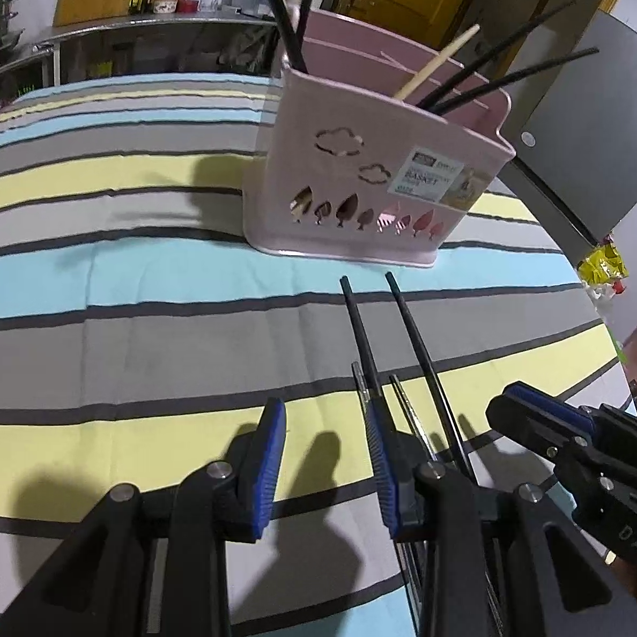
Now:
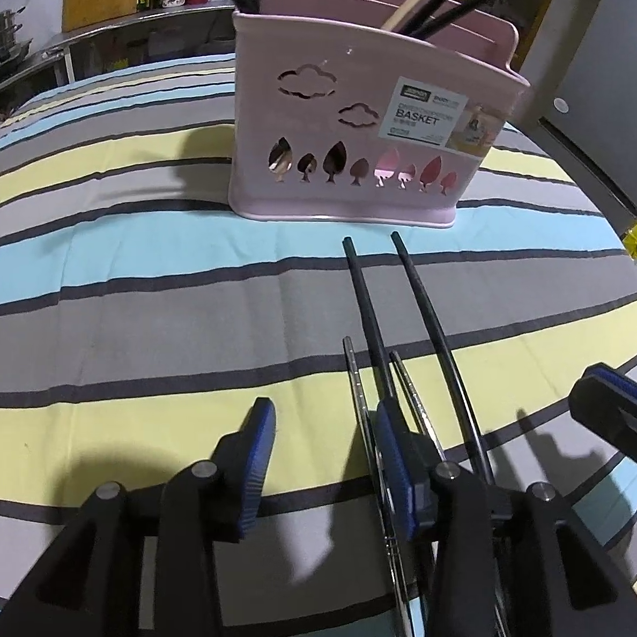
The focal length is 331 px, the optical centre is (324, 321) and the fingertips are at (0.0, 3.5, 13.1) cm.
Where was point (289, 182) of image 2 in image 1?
[304, 223]
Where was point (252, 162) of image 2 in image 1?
[275, 203]
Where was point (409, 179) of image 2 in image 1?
[404, 227]
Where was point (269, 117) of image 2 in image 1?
[300, 167]
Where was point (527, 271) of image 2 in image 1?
[495, 306]
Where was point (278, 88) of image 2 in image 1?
[314, 144]
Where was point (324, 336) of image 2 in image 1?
[338, 361]
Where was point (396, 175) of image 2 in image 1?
[394, 223]
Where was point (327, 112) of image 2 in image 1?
[350, 169]
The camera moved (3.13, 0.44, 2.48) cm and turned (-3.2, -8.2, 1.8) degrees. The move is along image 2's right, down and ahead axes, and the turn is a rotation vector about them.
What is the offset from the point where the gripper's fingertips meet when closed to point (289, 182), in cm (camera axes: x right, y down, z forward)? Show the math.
Same point in image 1: (304, 223)
Lens distortion: small
With the camera's turn undone = (304, 223) rotated by (3.2, 8.2, -1.8) degrees = (348, 202)
Disparity in x = 348 − 289 = 59 px
Pixels from centre = 348 − 324 = 24 px
Depth = (focal length × move right − pixels from centre × move ahead) / disparity = (331 × 3.13 − 24 × 2.48) / 59 = (1036.03 − 59.52) / 59 = 976.51 / 59 = 16.6 cm
Right of the camera ≈ -1.8 cm
Down from the camera ≈ -7.5 cm
Offset = (right, down, depth) − fingertips = (-1.8, -7.5, 16.6) − (0.0, 3.5, 13.1) = (-1.8, -11.0, 3.5) cm
Between the fingers? no
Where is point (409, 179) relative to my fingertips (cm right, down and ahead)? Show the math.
Same point in image 1: (404, 227)
Lens distortion: too large to triangulate
Estimated depth ≈ 16.7 cm
Right of the camera ≈ 4.8 cm
Down from the camera ≈ -7.9 cm
Offset = (right, down, depth) − fingertips = (4.8, -7.9, 16.7) − (0.0, 3.5, 13.1) = (4.8, -11.4, 3.6) cm
Between the fingers? no
